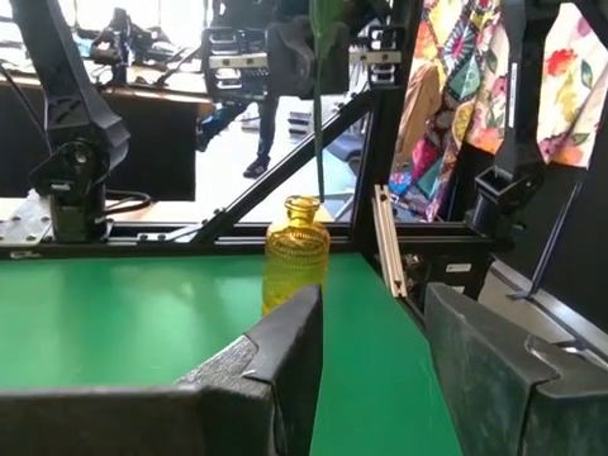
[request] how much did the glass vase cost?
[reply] can't tell from the photo
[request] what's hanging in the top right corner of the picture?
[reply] colorful patterned fabric
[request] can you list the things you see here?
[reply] yellow glass vase, green stem, green tabletop, black robot arms, metal frame, patterned fabric, gripper jaws
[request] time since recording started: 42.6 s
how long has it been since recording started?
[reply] 42.6 s
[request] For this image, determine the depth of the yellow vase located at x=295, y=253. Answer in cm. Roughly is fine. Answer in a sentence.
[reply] It's roughly 39 centimetres from the lens.
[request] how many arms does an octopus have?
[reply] an octopus has eight arms.
